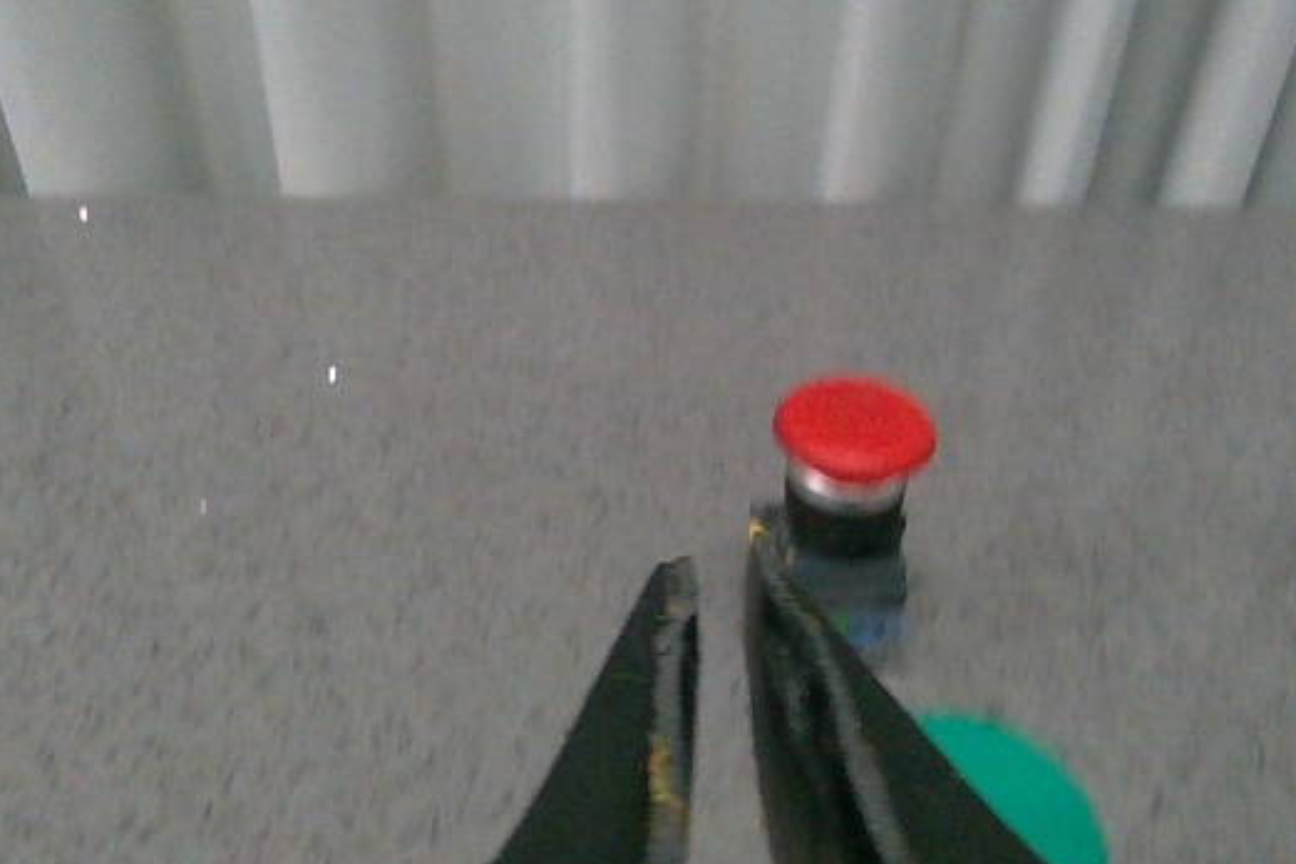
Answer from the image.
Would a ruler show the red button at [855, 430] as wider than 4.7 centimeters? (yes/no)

no

